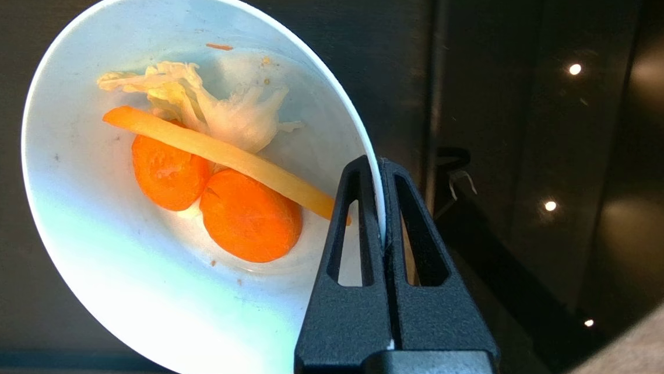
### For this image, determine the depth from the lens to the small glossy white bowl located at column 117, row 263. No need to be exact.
The small glossy white bowl located at column 117, row 263 is at a depth of 16 centimetres.

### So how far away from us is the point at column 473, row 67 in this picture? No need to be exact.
From the lens, the point at column 473, row 67 is about 19 centimetres away.

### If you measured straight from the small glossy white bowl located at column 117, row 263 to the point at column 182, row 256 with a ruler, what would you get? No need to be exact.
The distance separating the small glossy white bowl located at column 117, row 263 and the point at column 182, row 256 is roughly 3 centimetres.

